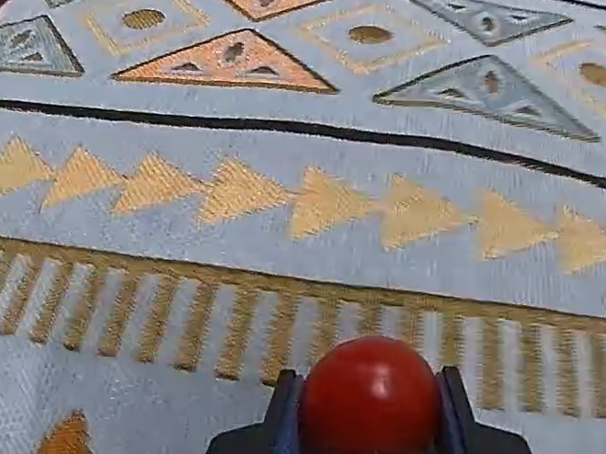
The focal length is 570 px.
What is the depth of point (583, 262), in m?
0.16
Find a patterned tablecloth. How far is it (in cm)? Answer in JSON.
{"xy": [274, 119], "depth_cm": 18.6}
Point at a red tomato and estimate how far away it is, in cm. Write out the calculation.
Position in the image: (371, 413)
Opposite edges: (302, 395), (437, 404)
Apparent size = √((437 − 302)² + (404 − 395)²) = 135 px
True size ≈ 2.5 cm
Depth = focal length × true size ÷ apparent size = 570 × 2.5 ÷ 135 = 10.6 cm
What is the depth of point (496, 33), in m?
0.23
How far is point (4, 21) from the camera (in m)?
0.21
